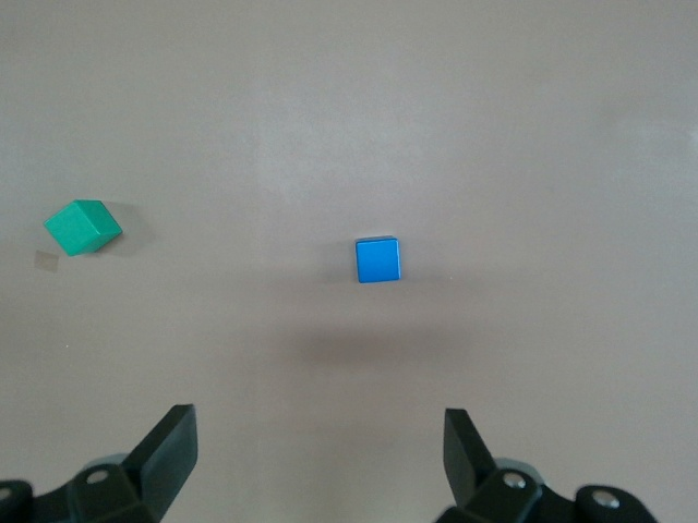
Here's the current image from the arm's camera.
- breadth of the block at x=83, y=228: 6.4 centimeters
